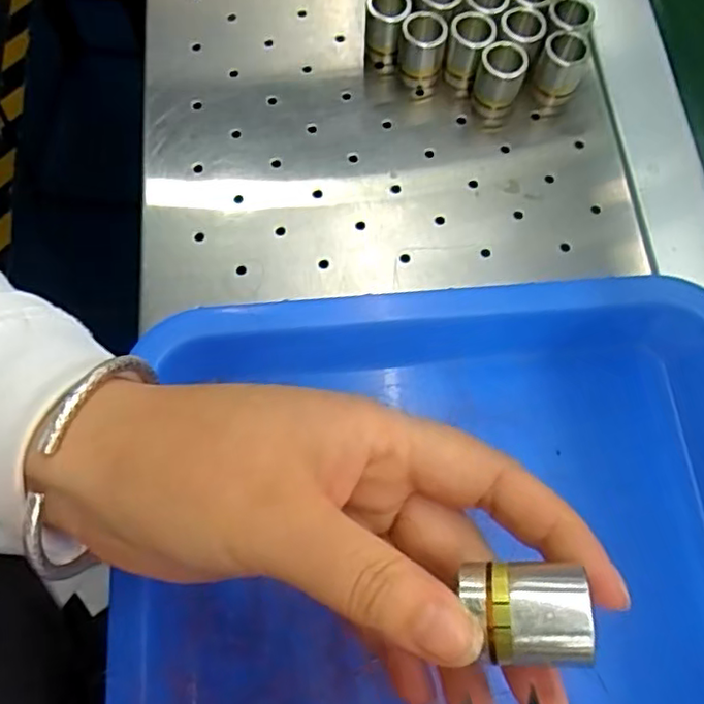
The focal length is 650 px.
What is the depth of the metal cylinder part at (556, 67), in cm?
33.7
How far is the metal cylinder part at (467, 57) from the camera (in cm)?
33.9
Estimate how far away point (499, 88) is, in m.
0.324
